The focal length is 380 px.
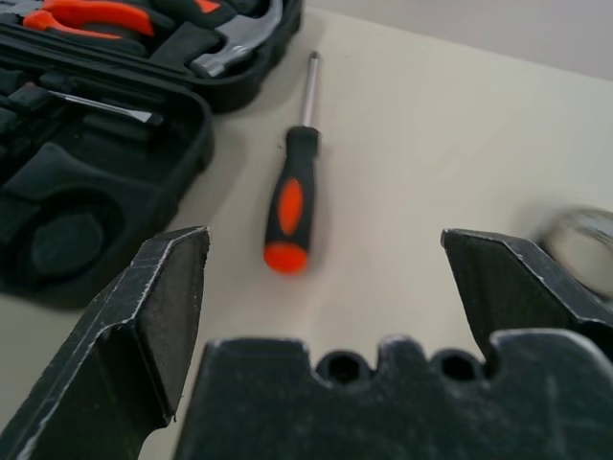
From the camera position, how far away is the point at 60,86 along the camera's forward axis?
23.4 cm

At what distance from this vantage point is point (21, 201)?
7.59 inches

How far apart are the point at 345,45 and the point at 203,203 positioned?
174mm

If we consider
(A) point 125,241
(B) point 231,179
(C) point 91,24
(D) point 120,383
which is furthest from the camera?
(C) point 91,24

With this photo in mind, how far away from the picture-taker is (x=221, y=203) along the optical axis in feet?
0.71

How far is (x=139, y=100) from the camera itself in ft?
0.75

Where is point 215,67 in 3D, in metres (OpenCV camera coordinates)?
(-0.058, -0.103, 0.246)

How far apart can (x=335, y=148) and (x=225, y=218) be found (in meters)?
0.08

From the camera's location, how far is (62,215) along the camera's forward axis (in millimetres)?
190

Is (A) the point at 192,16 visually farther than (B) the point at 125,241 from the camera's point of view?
Yes

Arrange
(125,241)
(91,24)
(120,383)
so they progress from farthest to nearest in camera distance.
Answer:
1. (91,24)
2. (125,241)
3. (120,383)

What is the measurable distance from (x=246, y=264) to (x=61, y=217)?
9.5 centimetres

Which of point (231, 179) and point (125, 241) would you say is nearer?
point (125, 241)

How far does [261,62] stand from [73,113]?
12.1 cm

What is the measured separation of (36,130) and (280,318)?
0.603 feet

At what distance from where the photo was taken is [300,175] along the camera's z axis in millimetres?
204

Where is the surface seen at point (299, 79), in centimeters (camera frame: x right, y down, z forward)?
(-0.4, -10.6, 27.3)

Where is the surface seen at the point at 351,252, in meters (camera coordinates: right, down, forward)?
(0.025, 0.013, 0.203)

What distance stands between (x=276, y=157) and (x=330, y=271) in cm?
8.2

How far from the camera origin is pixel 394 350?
0.05 meters

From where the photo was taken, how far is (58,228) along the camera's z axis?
18.6cm

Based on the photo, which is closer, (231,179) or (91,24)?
(231,179)

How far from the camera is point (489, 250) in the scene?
0.08m
